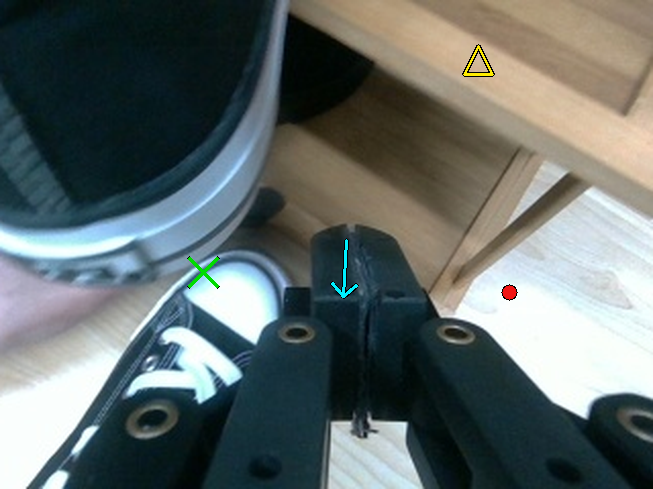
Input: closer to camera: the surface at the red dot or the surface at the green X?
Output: The surface at the green X.
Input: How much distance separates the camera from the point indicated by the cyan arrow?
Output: 8.3 centimetres.
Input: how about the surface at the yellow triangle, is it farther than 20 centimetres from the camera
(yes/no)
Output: No.
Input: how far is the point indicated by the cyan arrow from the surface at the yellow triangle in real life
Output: 9.6 centimetres.
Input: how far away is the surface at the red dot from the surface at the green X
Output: 21.0 centimetres.
